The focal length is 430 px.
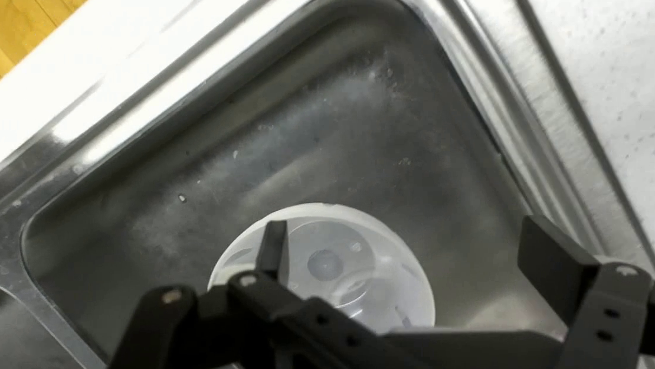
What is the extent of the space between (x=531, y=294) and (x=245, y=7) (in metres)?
0.39

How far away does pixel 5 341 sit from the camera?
538 millimetres

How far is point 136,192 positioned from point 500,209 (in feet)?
1.18

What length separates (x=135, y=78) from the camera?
0.28 metres

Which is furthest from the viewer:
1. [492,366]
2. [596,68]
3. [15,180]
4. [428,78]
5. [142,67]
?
[428,78]

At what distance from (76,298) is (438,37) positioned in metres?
0.36

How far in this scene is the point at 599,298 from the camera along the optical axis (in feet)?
0.32

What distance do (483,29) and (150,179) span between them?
33.4 cm

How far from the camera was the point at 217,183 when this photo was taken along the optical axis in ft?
1.43

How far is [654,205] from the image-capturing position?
0.28 m

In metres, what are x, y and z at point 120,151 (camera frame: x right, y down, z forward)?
(-0.147, -0.023, 0.306)

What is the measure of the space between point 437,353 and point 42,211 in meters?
0.34

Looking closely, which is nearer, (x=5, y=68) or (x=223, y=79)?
(x=223, y=79)

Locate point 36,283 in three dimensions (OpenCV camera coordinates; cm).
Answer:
(-23.8, 8.1, 34.9)

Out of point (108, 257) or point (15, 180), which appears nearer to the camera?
point (15, 180)

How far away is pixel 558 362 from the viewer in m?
0.08

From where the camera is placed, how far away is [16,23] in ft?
3.89

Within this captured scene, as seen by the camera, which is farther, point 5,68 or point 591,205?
point 5,68

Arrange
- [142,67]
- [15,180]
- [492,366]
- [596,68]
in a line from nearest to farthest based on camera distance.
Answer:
[492,366] < [596,68] < [142,67] < [15,180]

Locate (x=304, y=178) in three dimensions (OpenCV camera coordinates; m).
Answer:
(-0.023, -0.006, 0.429)

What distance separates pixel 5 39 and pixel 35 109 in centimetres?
120.1

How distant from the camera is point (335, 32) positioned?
1.180ft

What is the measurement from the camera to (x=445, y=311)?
0.47 meters
